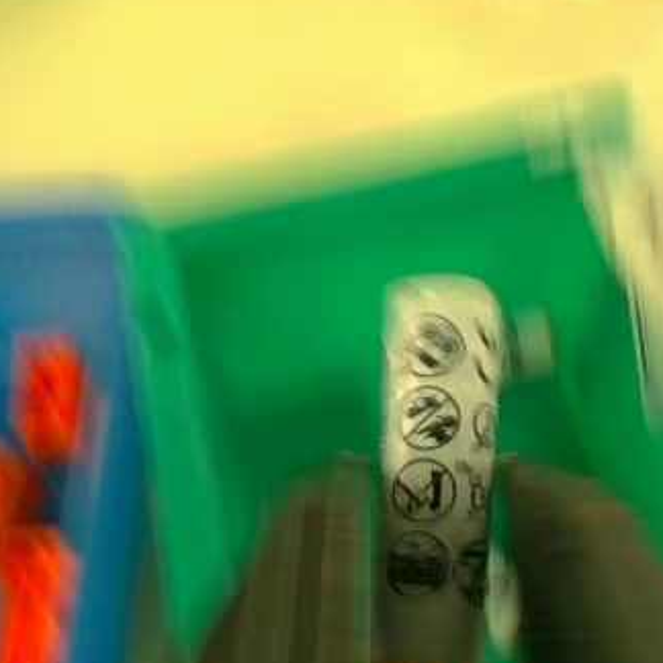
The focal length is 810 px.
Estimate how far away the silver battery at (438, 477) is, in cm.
9.9
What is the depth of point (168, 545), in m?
0.16
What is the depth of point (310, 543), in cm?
7.7
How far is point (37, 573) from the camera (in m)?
0.20
